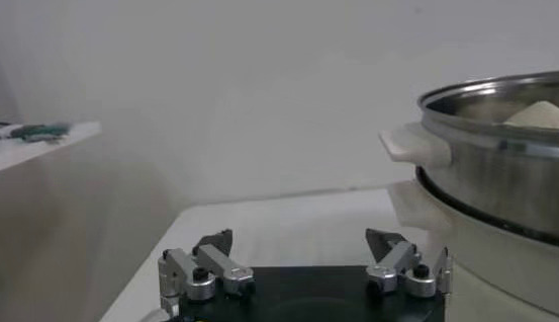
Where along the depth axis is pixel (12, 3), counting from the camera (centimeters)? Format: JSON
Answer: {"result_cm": 61}
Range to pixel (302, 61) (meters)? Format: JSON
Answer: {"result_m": 0.60}
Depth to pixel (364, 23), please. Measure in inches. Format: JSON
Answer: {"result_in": 23}
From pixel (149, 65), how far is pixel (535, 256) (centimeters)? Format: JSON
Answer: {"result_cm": 63}
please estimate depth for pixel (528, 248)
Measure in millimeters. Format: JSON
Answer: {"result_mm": 213}
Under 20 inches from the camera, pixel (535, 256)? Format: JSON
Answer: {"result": true}
